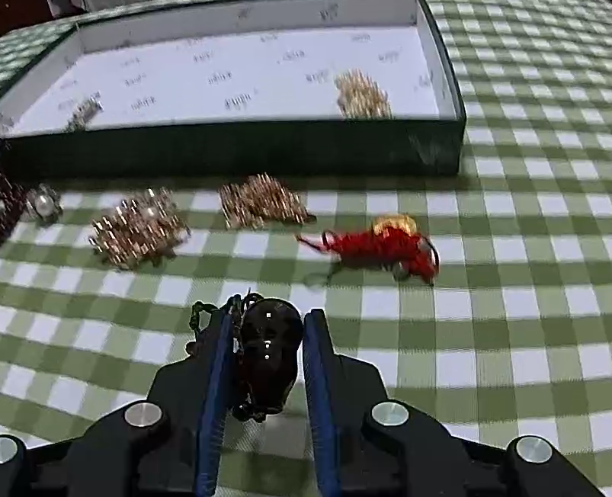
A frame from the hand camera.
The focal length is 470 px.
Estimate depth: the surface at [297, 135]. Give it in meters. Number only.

0.220

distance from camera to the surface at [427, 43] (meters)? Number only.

0.308

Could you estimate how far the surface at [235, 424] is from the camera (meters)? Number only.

0.153

